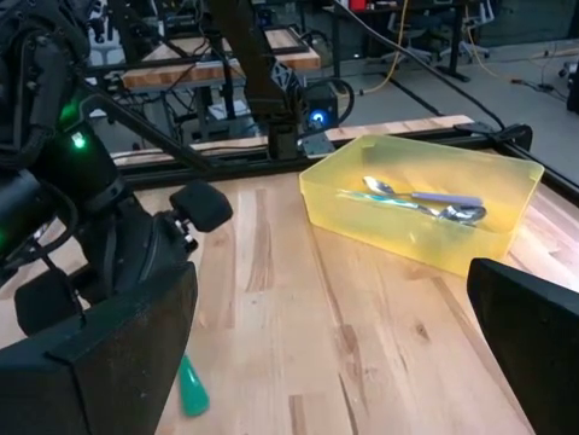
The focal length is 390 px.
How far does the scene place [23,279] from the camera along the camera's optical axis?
18.76 inches

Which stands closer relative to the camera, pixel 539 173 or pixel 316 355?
pixel 316 355

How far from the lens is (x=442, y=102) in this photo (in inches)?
136.06

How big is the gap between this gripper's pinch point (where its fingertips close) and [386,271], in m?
0.337

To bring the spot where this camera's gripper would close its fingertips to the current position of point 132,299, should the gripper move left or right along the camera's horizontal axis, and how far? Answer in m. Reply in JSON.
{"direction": "left", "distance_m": 0.048}

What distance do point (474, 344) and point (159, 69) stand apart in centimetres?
160.6

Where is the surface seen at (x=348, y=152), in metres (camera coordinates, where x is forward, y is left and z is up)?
(0.575, -0.086, 0.094)

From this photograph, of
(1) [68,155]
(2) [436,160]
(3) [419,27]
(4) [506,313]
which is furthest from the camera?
(3) [419,27]

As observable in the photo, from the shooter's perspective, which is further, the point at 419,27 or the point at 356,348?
the point at 419,27

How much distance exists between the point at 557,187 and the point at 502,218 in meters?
0.121

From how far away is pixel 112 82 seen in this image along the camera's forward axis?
162.1 centimetres

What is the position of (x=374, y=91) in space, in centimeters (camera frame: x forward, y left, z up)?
(393.4, -85.6, 126.6)

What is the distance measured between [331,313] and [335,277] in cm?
5.5

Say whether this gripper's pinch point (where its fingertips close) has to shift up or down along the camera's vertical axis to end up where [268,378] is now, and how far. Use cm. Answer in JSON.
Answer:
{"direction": "down", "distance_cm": 11.6}

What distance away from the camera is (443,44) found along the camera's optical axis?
182.98 inches

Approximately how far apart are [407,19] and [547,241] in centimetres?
473.9

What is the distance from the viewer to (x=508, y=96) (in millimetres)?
3669

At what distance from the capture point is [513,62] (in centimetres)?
455.6

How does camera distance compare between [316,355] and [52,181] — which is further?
[316,355]

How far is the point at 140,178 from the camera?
65.9 cm

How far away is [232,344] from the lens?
1.192 ft

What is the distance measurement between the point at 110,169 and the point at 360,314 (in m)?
0.253

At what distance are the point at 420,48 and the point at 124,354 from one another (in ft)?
17.374

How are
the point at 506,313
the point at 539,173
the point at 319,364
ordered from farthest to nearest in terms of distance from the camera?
the point at 539,173 → the point at 319,364 → the point at 506,313

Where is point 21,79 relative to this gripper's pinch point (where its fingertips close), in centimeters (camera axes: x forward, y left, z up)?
(11.6, 16.5, 9.5)

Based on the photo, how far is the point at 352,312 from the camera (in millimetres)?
384

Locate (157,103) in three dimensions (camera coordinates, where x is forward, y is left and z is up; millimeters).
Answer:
(1669, 551, 476)
